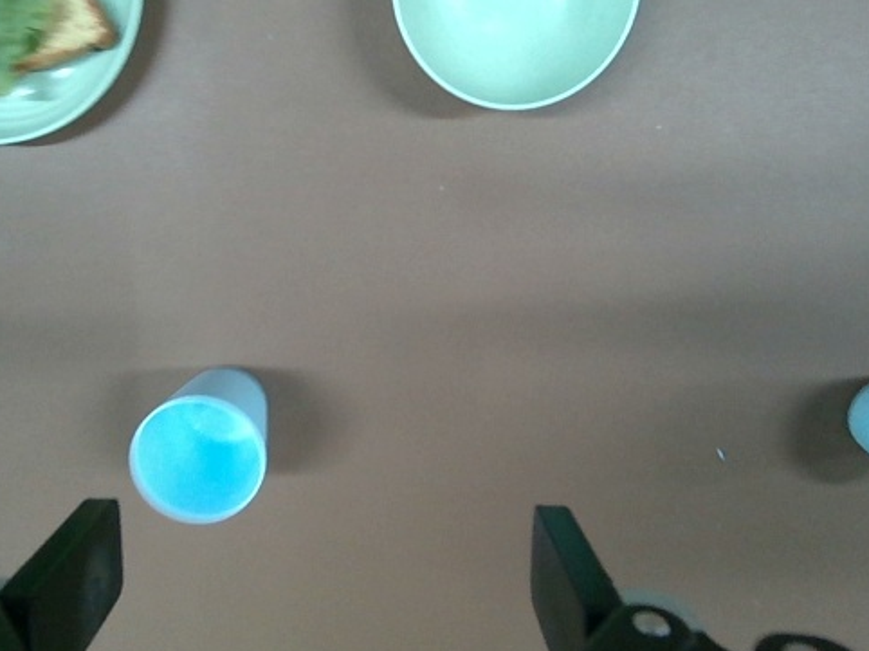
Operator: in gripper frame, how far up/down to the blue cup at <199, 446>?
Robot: The gripper should go 76 mm down.
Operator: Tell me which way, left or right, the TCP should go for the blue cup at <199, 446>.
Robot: It's left for the blue cup at <199, 446>.
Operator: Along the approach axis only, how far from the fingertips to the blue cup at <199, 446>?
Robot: About 297 mm.
